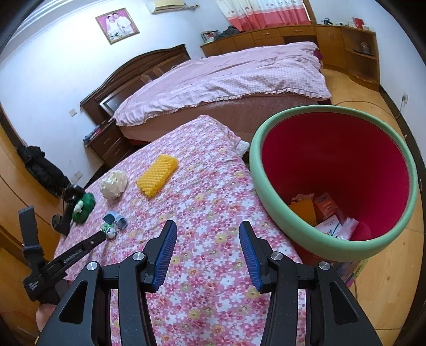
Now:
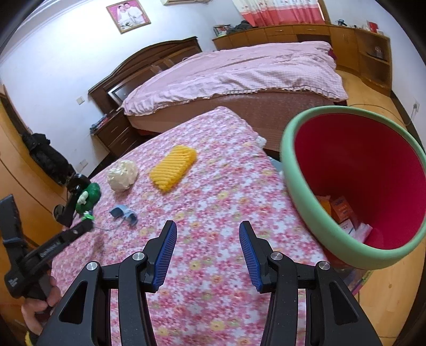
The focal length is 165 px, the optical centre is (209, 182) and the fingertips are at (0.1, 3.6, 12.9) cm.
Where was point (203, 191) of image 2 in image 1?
[182, 195]
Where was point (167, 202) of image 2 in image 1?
[152, 206]
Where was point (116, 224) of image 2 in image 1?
[108, 229]
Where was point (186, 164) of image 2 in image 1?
[168, 171]
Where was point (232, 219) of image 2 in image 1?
[206, 218]
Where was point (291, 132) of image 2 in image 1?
[260, 135]
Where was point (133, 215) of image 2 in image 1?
[123, 220]
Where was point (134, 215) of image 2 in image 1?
[124, 220]
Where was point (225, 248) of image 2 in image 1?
[200, 244]
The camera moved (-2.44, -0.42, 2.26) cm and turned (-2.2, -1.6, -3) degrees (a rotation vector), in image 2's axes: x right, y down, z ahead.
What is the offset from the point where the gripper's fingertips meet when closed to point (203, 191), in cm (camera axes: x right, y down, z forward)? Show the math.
In image 1: (182, 195)
Lens distortion: small
Without the rotation = (182, 195) rotated by (2.2, 1.6, 3) degrees = (186, 187)
Shift in x = 186 − 203 = -17 px
Pixels from centre = 186 − 209 = -23 px
Depth = (focal length × move right − pixels from centre × move ahead) / shift = (165 × (-2.44) − (-23) × 2.26) / (-17) = (-402.6 − (-51.98)) / (-17) = -350.62 / (-17) = 20.6 cm
Right of the camera = (x − centre x) × depth / focal length = (203 − 209) × 20.6 / 165 = -0.7 cm
Down from the camera = (y − centre y) × depth / focal length = (191 − 182) × 20.6 / 165 = 1.1 cm
From the fingertips = (right, down, depth) − fingertips = (-0.7, 1.1, 20.6) − (0.1, 3.6, 12.9) = (-0.8, -2.5, 7.7) cm
Would the fingertips close on that exact spot? no
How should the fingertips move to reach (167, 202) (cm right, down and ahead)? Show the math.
In image 1: (152, 206)
Lens distortion: too large to triangulate
Depth ≈ 22.6 cm
Right of the camera ≈ -5.9 cm
Down from the camera ≈ 2.8 cm
From the fingertips = (right, down, depth) − fingertips = (-5.9, 2.8, 22.6) − (0.1, 3.6, 12.9) = (-6.0, -0.8, 9.7) cm
Would the fingertips close on that exact spot? no
